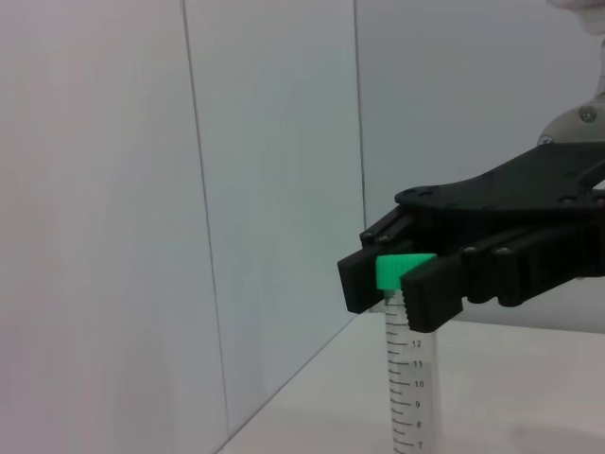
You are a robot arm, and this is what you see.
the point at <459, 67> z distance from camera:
76 centimetres
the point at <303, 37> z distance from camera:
66 centimetres
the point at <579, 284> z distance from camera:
76 centimetres
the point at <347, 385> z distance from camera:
65 centimetres
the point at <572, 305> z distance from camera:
77 centimetres
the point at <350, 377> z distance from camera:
66 centimetres
